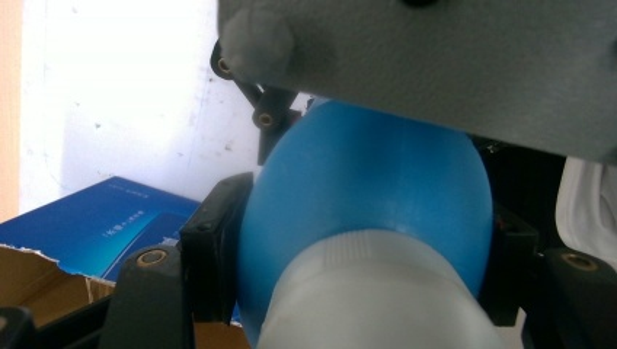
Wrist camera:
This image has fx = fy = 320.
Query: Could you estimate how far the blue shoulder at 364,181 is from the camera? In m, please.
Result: That's 0.066 m.
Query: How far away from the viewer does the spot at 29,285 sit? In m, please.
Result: Roughly 0.303 m.
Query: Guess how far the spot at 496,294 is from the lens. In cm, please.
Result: The depth is 7.3 cm.
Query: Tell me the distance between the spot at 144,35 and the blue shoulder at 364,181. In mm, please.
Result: About 354 mm.
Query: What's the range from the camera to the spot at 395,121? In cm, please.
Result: Estimated at 7.1 cm.
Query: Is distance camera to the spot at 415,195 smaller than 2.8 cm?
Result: No.
